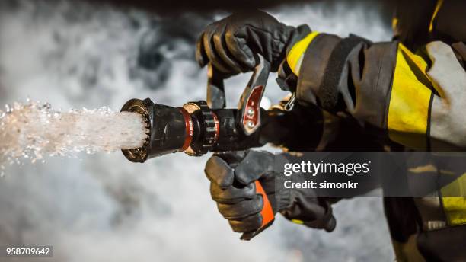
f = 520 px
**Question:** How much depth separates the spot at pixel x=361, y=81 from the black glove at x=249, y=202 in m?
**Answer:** 0.160

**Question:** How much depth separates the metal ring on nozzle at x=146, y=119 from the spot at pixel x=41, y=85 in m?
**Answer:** 0.385

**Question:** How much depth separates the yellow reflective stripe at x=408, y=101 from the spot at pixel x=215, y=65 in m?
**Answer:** 0.176

